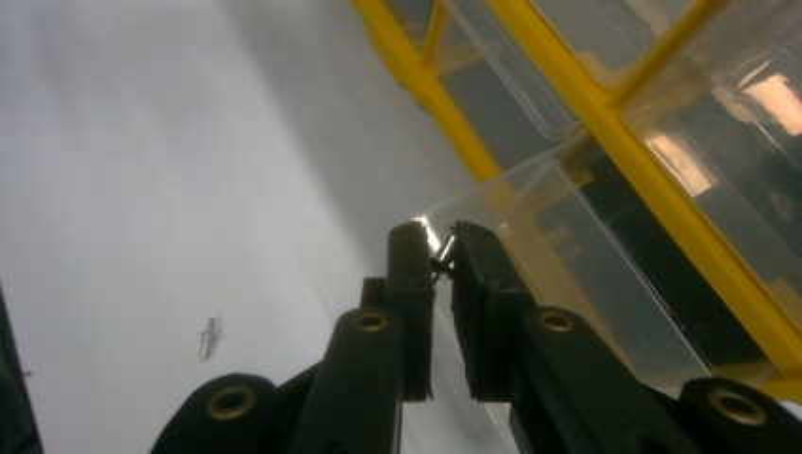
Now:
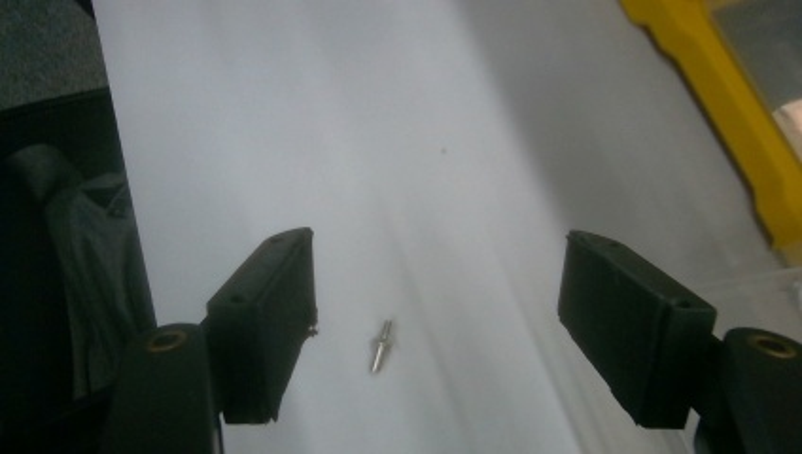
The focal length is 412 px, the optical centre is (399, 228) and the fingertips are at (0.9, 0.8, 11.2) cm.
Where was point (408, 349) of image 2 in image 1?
[232, 338]
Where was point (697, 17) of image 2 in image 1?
[430, 80]
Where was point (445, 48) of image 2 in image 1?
[255, 110]
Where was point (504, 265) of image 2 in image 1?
[305, 267]
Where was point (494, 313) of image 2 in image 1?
[299, 302]
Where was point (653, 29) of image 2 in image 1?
[407, 87]
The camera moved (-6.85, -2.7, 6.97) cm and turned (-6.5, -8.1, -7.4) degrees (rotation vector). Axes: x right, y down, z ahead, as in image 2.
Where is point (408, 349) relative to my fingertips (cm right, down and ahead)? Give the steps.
Match in image 1: (232, 338)
Lens distortion: small
Corrected for the turn = (232, 338) rotated by (6.5, 8.1, 7.4) degrees = (290, 268)
Parallax in x = 290 - 408 = -118 px
Pixels from centre = 290 - 399 = -109 px
Depth = (focal length * move right - pixels from centre * move ahead) / parallax = (412 * (-6.85) - (-109) * 6.97) / (-118) = (-2822.2 - (-759.73)) / (-118) = -2062.47 / (-118) = 17.5 cm
Right of the camera = (x - centre x) * depth / focal length = (408 - 399) * 17.5 / 412 = 0.4 cm
Down from the camera = (y - centre y) * depth / focal length = (349 - 228) * 17.5 / 412 = 5.1 cm
From the fingertips = (right, down, depth) - fingertips = (0.4, 5.1, 17.5) - (0.9, 0.8, 11.2) = (-0.5, 4.3, 6.3) cm
If I closed now, would that point be between the fingertips? no
